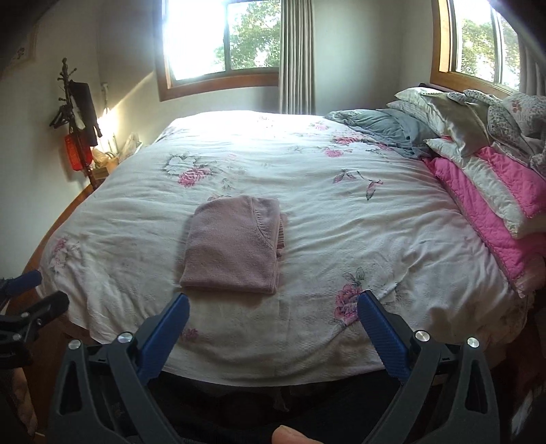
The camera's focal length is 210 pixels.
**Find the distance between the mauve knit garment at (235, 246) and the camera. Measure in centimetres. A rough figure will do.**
46 cm.

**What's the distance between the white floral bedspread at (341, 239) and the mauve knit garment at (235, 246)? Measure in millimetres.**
255 mm.

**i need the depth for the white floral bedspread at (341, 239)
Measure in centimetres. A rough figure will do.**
50 cm.

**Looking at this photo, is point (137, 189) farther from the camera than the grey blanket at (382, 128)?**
No.

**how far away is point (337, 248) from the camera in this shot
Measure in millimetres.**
480 mm.

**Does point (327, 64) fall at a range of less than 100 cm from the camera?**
No.

